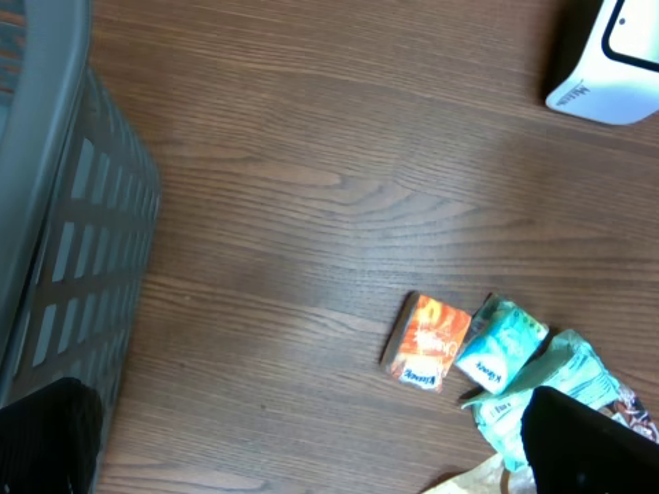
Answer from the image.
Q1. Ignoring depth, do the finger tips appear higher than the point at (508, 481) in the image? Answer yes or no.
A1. yes

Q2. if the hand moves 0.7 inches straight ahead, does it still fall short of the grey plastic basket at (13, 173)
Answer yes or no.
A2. yes

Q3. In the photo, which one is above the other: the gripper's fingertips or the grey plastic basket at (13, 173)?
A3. the grey plastic basket at (13, 173)

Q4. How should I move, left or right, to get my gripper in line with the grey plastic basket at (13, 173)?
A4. left

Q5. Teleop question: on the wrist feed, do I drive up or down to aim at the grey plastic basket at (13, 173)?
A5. up

